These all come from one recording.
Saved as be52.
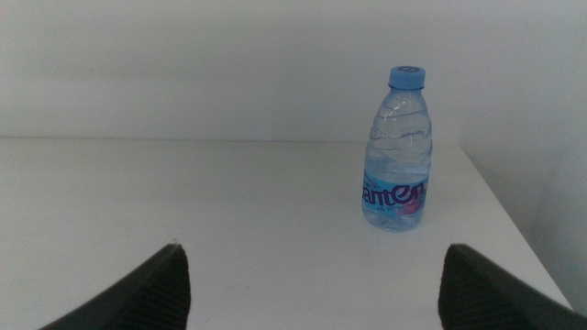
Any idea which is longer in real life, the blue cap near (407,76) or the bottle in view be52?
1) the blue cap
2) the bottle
2)
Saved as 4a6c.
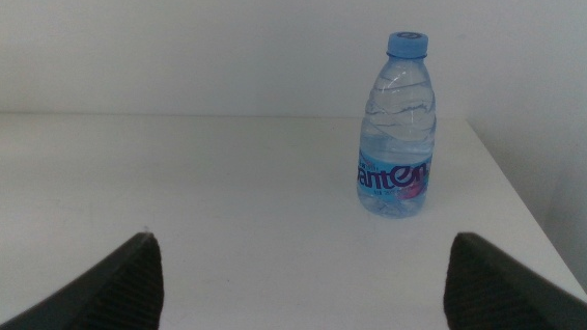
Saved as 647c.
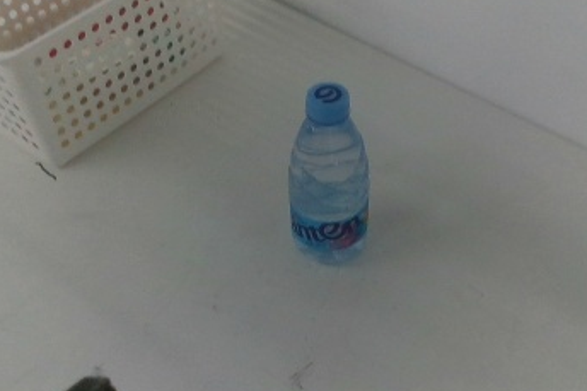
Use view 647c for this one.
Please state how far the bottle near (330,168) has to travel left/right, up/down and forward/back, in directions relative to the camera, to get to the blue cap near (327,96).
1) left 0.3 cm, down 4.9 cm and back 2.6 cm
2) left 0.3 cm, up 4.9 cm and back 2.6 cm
2)
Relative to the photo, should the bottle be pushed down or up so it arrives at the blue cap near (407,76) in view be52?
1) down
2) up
2)
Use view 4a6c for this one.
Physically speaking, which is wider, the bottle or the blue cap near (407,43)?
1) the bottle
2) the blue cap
1)
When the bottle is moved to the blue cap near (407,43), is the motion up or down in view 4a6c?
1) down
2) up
2)
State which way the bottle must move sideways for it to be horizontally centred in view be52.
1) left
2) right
1)
